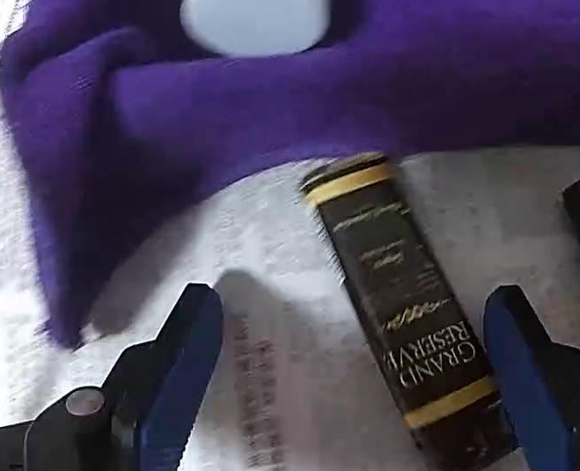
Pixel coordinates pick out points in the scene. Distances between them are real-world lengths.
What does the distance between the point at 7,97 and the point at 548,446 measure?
11.8cm

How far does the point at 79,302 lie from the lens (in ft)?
0.373

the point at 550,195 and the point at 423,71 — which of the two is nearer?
the point at 423,71

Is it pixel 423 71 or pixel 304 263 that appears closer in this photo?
pixel 423 71

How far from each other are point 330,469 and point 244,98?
0.085 m

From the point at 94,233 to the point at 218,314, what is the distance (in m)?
0.033

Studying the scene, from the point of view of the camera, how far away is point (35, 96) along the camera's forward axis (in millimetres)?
98

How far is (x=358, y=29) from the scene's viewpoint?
0.472ft

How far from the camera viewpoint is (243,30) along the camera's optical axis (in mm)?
128

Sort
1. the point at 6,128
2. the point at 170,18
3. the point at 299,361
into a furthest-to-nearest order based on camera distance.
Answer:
the point at 170,18
the point at 299,361
the point at 6,128

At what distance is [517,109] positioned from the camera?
0.376 ft

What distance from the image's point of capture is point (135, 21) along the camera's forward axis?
13.1 cm

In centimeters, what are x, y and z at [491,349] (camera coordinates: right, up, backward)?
(4.2, -2.5, -10.8)

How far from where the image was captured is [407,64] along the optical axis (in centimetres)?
10.4

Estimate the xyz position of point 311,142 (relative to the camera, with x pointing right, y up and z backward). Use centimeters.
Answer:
(0.5, 2.2, -12.6)

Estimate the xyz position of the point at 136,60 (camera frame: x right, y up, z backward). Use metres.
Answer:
(-0.036, 0.039, -0.116)

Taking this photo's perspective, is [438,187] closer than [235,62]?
No

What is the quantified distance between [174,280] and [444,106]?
7.7 centimetres

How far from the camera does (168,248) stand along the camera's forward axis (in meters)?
0.136

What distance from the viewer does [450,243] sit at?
13.0 cm

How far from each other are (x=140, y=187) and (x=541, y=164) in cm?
10.3

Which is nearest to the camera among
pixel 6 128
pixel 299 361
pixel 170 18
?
pixel 6 128

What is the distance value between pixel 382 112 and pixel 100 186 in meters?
0.063
